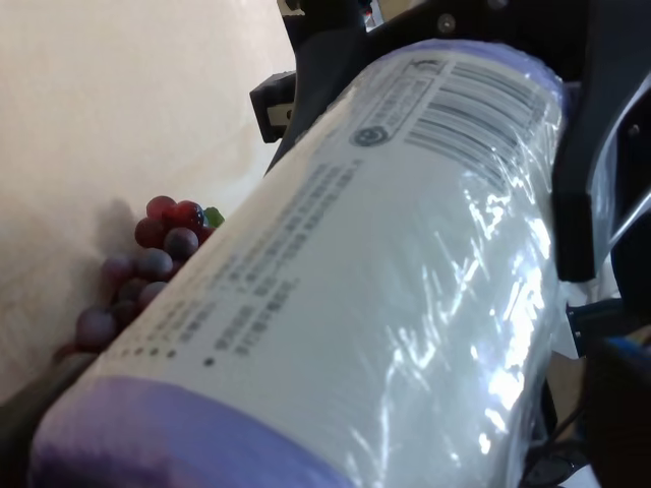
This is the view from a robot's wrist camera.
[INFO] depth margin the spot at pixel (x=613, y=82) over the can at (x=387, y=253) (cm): 4.4
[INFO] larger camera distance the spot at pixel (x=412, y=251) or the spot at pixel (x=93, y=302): spot at pixel (x=93, y=302)
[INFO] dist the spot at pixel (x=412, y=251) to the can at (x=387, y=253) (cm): 0.4
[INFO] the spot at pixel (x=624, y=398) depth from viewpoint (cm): 9.3
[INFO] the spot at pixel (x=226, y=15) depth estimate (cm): 58.2
